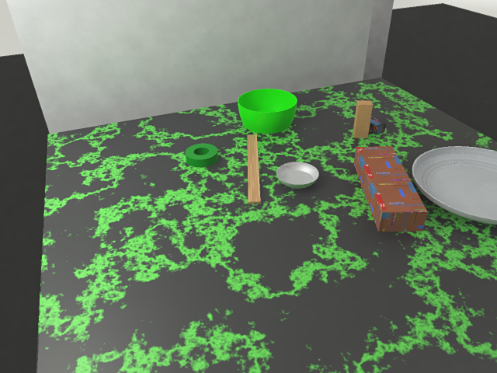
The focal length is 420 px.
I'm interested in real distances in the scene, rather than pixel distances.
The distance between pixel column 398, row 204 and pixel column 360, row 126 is 12.0 inches.
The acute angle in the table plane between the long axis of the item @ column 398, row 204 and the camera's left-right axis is 89 deg.
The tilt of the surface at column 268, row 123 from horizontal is 79 deg.
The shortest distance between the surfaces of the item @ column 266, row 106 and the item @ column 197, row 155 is 4.8 inches.
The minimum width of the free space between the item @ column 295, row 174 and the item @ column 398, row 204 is 3.1 inches.
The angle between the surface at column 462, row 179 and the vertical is 90 deg.
